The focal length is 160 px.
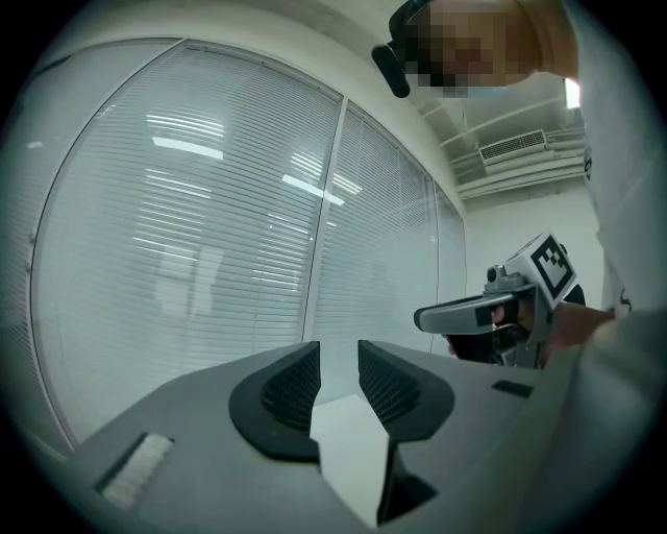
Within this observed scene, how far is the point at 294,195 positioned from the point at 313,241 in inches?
7.04

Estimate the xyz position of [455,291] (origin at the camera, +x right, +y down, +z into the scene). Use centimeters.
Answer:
(128.9, 26.3, 144.0)

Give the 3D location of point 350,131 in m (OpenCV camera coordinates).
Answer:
(0.084, -0.747, 0.711)

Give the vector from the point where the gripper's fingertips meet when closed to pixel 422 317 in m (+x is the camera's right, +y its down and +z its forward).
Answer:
(0.080, -0.002, 0.034)

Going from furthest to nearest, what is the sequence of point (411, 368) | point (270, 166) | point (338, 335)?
point (338, 335) → point (270, 166) → point (411, 368)

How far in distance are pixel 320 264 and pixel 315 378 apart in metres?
0.472

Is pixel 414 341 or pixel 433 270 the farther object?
pixel 433 270

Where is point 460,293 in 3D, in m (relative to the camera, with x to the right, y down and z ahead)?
(1.440, 0.308, 1.534)

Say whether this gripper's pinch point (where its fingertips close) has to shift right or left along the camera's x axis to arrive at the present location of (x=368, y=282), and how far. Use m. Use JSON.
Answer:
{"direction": "right", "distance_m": 0.142}

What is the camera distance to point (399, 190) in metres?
0.914

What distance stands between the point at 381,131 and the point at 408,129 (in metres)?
0.480

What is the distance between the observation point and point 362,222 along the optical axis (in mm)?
704

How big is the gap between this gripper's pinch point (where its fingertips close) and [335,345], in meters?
0.552

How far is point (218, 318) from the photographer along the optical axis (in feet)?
1.243

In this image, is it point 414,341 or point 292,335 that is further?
point 414,341

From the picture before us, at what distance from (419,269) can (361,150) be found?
0.814 meters

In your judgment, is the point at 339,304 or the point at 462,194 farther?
the point at 462,194

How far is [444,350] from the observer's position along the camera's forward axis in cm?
127.0

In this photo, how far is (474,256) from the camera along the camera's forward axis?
1707mm

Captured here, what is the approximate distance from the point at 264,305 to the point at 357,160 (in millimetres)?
798

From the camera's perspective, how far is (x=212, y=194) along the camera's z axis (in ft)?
1.224

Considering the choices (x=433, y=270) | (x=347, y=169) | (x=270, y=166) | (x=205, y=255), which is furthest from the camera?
(x=433, y=270)

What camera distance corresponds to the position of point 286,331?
1.608 ft

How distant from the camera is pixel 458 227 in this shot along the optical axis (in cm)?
163.7

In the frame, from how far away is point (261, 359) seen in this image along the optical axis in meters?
0.076

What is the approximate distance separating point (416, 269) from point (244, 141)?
1.096 m

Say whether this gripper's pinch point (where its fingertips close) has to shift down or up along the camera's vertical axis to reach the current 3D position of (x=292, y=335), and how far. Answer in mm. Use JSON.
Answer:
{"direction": "down", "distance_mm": 179}
